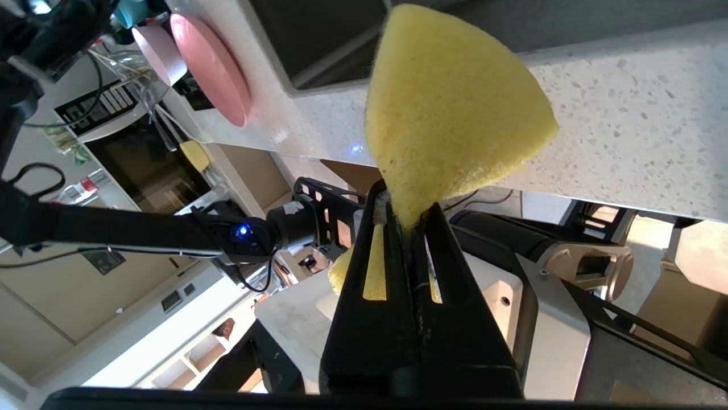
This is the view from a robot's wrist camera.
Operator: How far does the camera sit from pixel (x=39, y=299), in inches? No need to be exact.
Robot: Looks like 116 inches.
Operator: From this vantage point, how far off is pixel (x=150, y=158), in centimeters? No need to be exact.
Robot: It's 138 centimeters away.
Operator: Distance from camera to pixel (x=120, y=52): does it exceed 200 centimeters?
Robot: Nope
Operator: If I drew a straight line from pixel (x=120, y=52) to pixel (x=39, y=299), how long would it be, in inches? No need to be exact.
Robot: That's roughly 118 inches.
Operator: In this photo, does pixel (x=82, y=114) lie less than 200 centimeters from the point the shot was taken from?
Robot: Yep
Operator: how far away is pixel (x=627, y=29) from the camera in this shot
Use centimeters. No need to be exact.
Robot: It's about 20 centimeters away.
